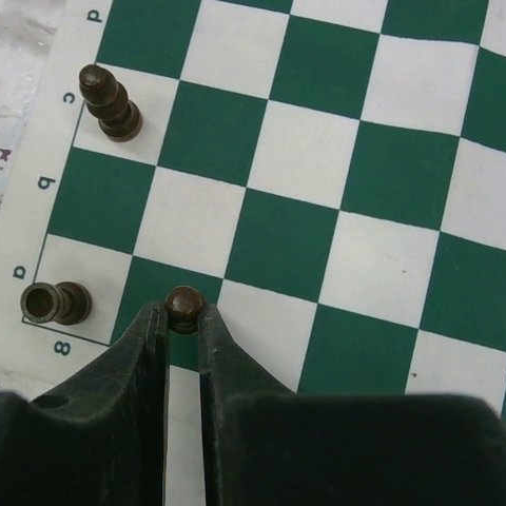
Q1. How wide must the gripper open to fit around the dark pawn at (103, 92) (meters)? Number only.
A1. 0.015

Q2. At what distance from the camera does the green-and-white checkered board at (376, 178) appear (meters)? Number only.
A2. 0.177

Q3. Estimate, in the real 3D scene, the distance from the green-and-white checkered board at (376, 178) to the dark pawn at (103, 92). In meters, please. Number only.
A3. 0.107

